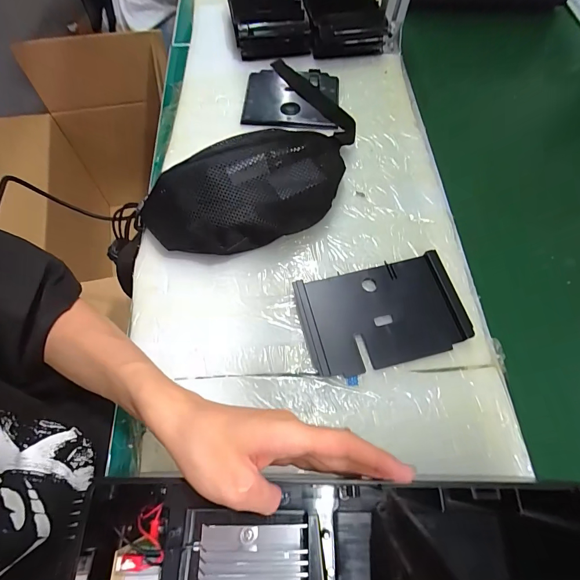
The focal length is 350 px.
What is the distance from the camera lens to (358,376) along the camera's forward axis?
0.388 meters

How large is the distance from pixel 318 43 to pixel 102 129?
3.415ft

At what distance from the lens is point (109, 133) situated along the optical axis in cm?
131.6

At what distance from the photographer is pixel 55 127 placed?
1064mm

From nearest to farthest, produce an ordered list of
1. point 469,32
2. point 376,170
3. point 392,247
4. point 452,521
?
point 452,521, point 392,247, point 376,170, point 469,32

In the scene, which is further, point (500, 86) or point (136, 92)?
point (136, 92)

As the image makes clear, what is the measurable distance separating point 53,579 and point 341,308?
370 mm

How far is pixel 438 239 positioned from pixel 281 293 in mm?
223

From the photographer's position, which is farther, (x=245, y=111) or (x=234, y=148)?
(x=245, y=111)

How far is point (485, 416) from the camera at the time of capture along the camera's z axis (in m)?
0.368

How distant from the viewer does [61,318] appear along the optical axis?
318 millimetres

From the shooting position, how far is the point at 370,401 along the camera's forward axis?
37.8 centimetres

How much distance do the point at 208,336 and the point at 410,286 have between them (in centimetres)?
25.3

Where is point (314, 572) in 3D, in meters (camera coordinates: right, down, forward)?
(0.015, 0.177, 0.218)

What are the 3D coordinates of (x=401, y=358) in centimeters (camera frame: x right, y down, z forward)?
(12.7, 7.9, 39.9)

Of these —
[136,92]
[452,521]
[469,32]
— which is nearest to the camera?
[452,521]

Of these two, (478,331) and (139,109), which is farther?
(139,109)

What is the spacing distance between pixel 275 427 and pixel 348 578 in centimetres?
20.2

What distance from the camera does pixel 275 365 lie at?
397 mm

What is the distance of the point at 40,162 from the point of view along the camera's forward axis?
3.510 ft

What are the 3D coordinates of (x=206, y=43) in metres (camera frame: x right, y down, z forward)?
(-0.157, -0.463, 0.653)

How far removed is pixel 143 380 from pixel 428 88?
90.4 cm

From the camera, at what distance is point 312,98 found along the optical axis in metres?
0.581
